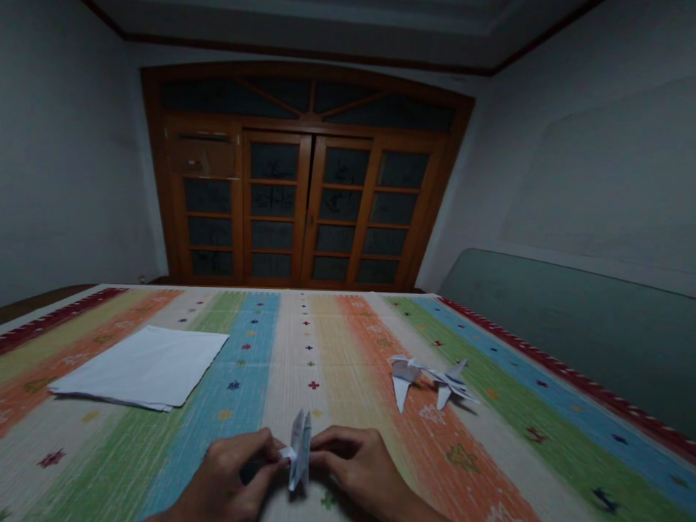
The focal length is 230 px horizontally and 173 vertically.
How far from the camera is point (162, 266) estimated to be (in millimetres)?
2139

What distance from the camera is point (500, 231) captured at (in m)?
1.845

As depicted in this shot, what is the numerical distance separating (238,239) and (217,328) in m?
1.854

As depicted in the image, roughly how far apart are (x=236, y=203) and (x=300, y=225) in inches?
25.80

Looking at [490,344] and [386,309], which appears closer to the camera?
[490,344]

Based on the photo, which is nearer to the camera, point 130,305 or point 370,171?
point 130,305

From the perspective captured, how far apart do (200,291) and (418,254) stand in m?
2.237

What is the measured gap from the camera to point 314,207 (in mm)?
2131

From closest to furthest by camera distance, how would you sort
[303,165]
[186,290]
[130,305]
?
[130,305] < [186,290] < [303,165]

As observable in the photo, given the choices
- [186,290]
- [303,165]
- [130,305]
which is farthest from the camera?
[303,165]

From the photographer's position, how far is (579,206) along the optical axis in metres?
1.513

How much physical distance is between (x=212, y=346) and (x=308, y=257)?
1880 mm

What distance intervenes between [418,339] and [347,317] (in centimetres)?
20.8

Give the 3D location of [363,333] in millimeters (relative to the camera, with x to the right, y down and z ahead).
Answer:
(38, 268, 644)

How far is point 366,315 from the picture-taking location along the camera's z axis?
761 mm

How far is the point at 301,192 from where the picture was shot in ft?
6.674

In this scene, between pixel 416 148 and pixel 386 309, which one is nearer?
pixel 386 309

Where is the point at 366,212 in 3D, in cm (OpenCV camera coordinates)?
(15.9, -61.6, 222.2)

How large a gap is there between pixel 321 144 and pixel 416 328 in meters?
1.996

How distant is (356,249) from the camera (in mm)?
2318

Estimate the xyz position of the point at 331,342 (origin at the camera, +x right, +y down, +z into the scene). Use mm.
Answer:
(-43, 276, 576)

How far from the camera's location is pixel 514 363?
63.6 centimetres

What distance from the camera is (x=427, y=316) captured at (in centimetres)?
82.7
